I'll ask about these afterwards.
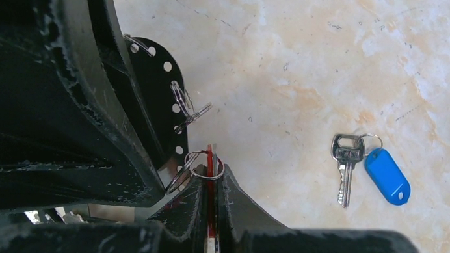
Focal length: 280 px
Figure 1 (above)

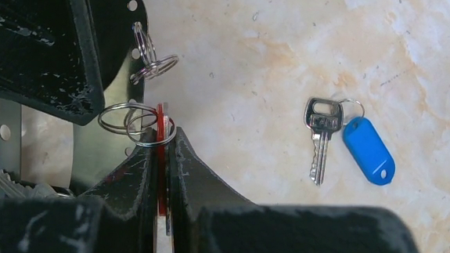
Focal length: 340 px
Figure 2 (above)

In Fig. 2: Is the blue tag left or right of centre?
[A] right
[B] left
A
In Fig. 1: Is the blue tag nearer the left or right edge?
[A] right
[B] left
A
